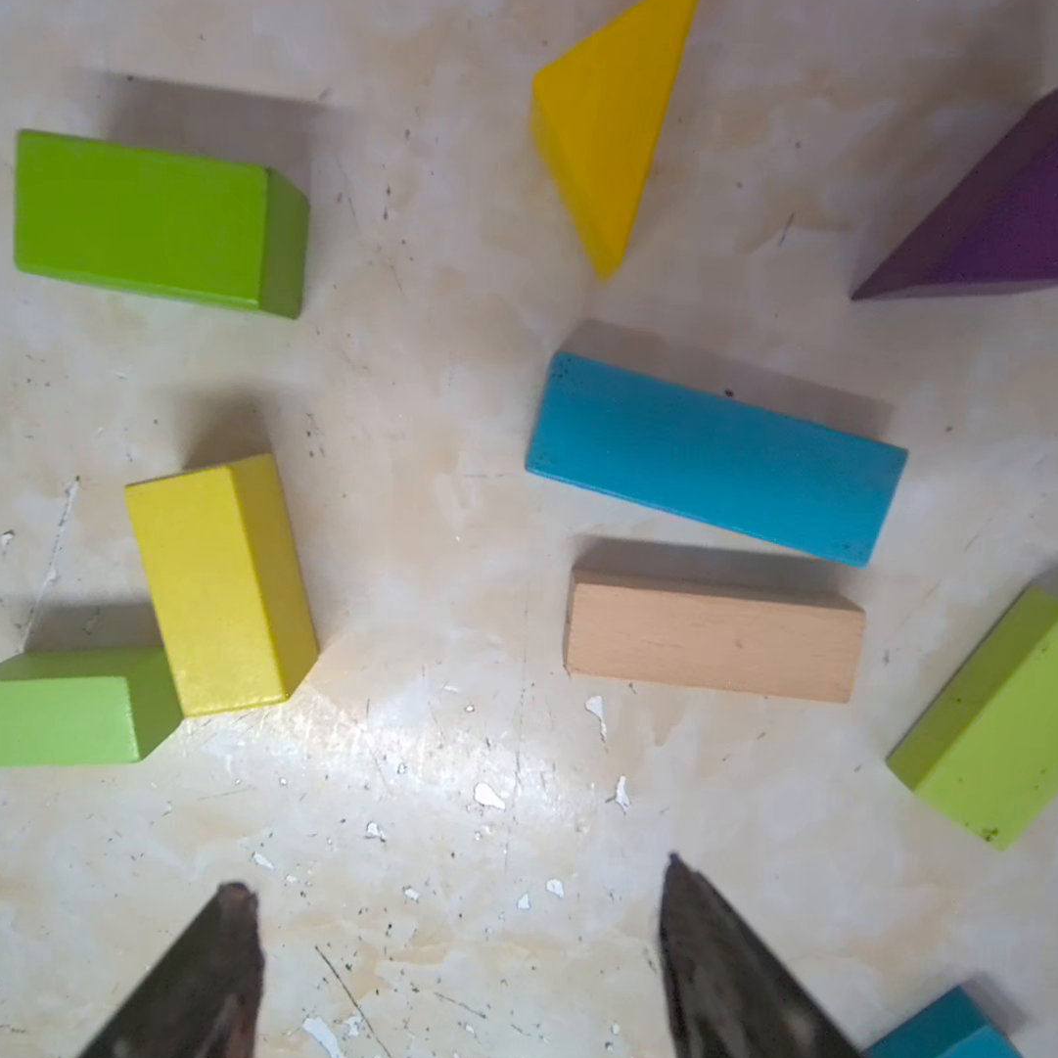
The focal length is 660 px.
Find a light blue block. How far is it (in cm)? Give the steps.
Position in the image: (661, 445)
Endpoints: (541, 410), (887, 510)
Size in the image = sqrt((887 - 541)**2 + (510 - 410)**2) = 360 px
Real size ~ 9.0 cm
Depth = focal length * real size / size in the image = 660 * 9.0 / 360 = 16.5 cm
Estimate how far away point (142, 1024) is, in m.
0.07
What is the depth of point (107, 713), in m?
0.18
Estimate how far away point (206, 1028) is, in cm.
7.8
